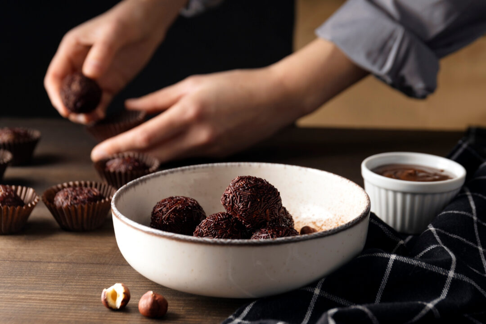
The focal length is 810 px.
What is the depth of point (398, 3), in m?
0.702
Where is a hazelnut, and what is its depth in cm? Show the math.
Location: (115, 296)
Opposite edges: (101, 302), (129, 291)
Size in the image = √((129 − 101)² + (302 − 291)²) = 30 px
Actual size ≈ 1.7 cm
Depth = focal length × actual size ÷ size in the image = 810 × 1.7 ÷ 30 = 45.9 cm
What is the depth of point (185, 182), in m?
0.561
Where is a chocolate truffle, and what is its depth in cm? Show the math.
Location: (252, 201)
Opposite edges: (224, 190), (279, 212)
Size in the image = √((279 − 224)² + (212 − 190)²) = 59 px
Actual size ≈ 3.6 cm
Depth = focal length × actual size ÷ size in the image = 810 × 3.6 ÷ 59 = 49.4 cm
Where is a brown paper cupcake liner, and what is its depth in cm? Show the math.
Location: (80, 211)
Opposite edges: (48, 208), (109, 205)
Size in the image = √((109 − 48)² + (208 − 205)²) = 61 px
Actual size ≈ 4.3 cm
Depth = focal length × actual size ÷ size in the image = 810 × 4.3 ÷ 61 = 57.1 cm
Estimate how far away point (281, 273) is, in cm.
44.3
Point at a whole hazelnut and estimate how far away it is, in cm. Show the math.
Location: (152, 305)
Opposite edges: (138, 302), (166, 307)
Size in the image = √((166 − 138)² + (307 − 302)²) = 28 px
Actual size ≈ 1.6 cm
Depth = focal length × actual size ÷ size in the image = 810 × 1.6 ÷ 28 = 46.3 cm
